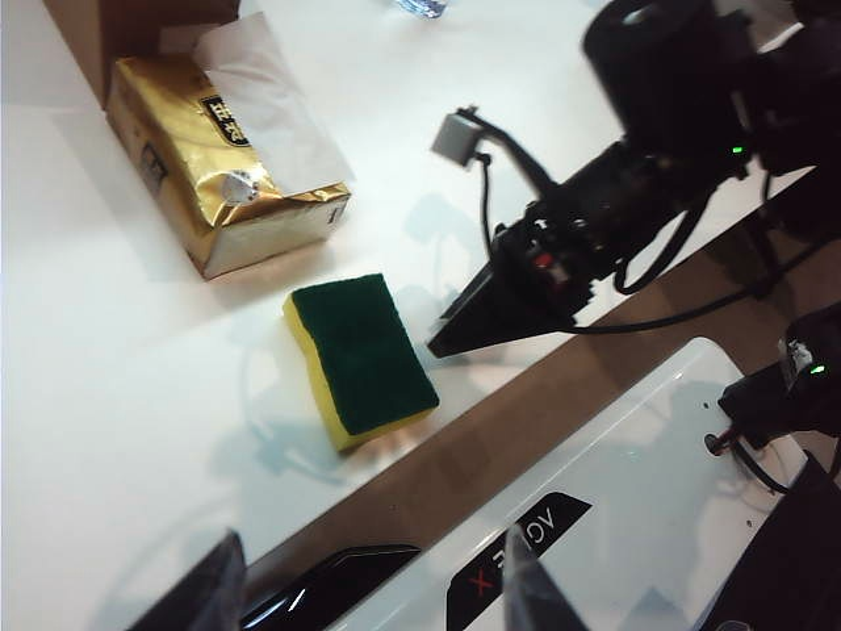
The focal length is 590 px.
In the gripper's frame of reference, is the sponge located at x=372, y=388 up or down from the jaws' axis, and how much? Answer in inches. The up/down move of the end effector in its own frame that lines it up with the sponge located at x=372, y=388 is 5.6 in down.
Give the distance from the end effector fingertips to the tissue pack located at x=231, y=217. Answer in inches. 11.8 in from the fingertips.
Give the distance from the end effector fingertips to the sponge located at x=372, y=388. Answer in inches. 11.2 in from the fingertips.
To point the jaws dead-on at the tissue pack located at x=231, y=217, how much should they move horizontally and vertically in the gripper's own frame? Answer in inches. Move 4.4 in to the left and 1.6 in down.
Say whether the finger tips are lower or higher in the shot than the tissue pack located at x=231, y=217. In the shot, the finger tips appear lower than the tissue pack located at x=231, y=217.
